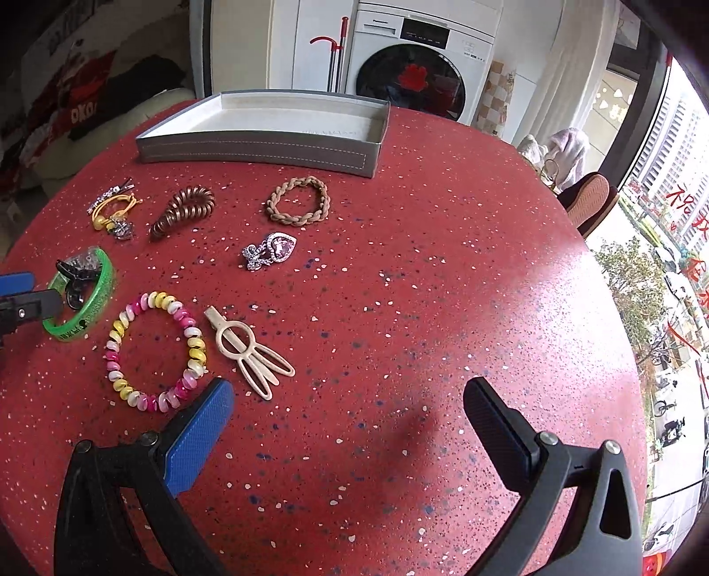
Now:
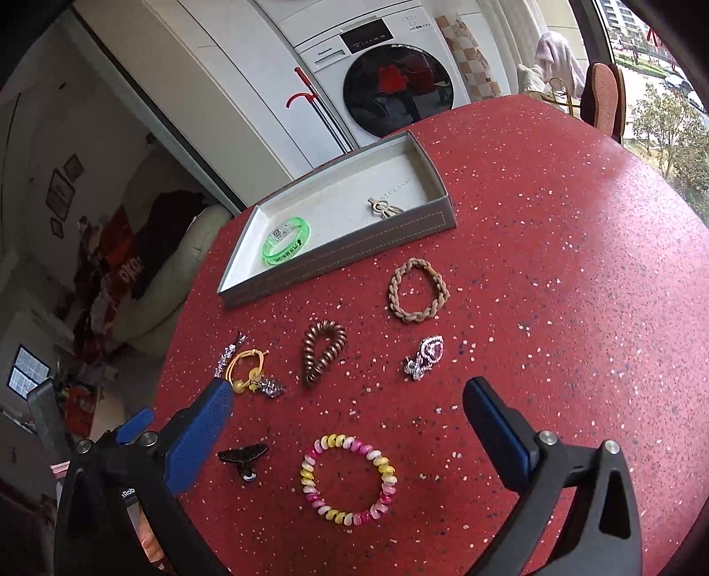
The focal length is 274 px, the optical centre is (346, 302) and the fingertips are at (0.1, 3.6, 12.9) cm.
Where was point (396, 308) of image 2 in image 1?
[271, 204]
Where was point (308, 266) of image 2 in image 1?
[221, 145]
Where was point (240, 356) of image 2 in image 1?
[117, 197]
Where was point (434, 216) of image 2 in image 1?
[357, 155]
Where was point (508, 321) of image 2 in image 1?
[371, 263]
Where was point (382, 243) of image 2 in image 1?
[297, 156]
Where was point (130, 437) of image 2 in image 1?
out of view
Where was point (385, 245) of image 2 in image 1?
[298, 159]
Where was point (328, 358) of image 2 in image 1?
[182, 215]
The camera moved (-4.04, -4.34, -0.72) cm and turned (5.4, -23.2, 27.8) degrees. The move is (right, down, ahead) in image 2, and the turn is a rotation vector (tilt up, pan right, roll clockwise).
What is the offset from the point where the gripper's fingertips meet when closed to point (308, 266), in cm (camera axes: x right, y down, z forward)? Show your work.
Same point in image 1: (221, 145)
Lens distortion: too large to triangulate
Estimated depth ≈ 28.2 cm
Right of the camera ≈ -4.1 cm
Down from the camera ≈ -3.8 cm
Offset = (right, down, depth) − fingertips = (-4.1, -3.8, 28.2) − (0.1, 3.6, 12.9) = (-4.2, -7.4, 15.3) cm
Between the fingers? no
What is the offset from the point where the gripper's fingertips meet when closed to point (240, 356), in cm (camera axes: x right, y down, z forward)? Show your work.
Same point in image 1: (117, 197)
Lens distortion: noticeable, but triangulation still works here
With the camera's turn undone = (117, 197) rotated by (-5.4, 23.2, -27.8) degrees = (252, 312)
Disparity in y = 312 − 356 = -44 px
Pixels from centre = 312 − 302 = 10 px
Depth = (focal length × move down − pixels from centre × move ahead) ÷ disparity = (274 × (-4.34) − 10 × (-0.72)) ÷ (-44) = (-1189.16 − (-7.2)) ÷ (-44) = -1181.96 ÷ (-44) = 26.9 cm
Right of the camera ≈ -11.2 cm
Down from the camera ≈ 5.6 cm
Offset = (right, down, depth) − fingertips = (-11.2, 5.6, 26.9) − (0.1, 3.6, 12.9) = (-11.3, 2.0, 14.0) cm
Between the fingers? no
